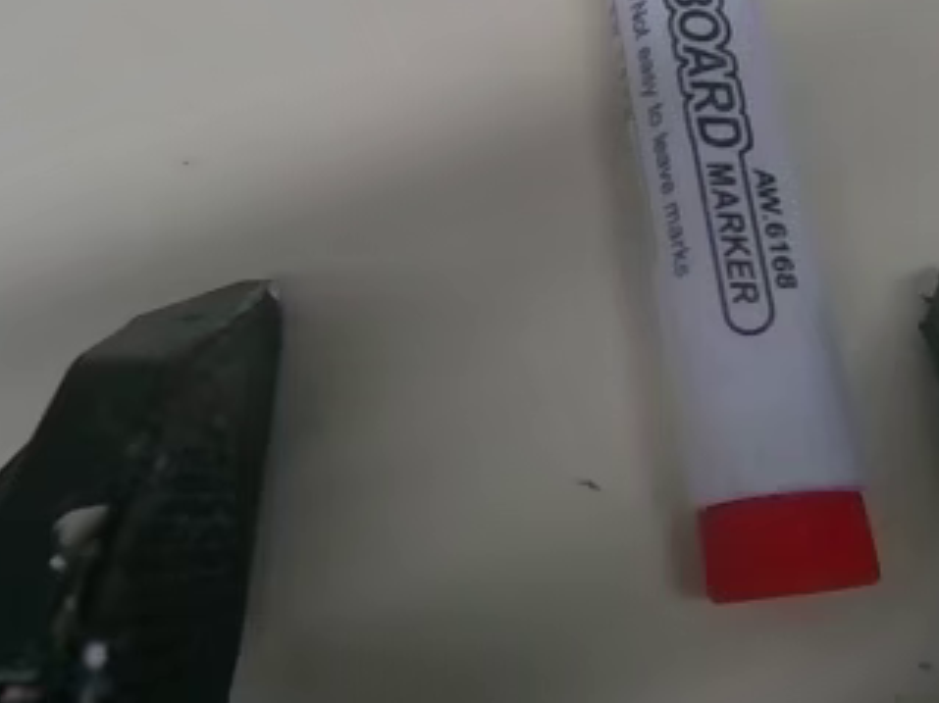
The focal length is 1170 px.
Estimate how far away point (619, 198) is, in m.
0.112
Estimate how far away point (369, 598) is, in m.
0.097
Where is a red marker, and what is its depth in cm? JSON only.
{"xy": [769, 457], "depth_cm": 9.3}
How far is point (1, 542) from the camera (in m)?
0.066
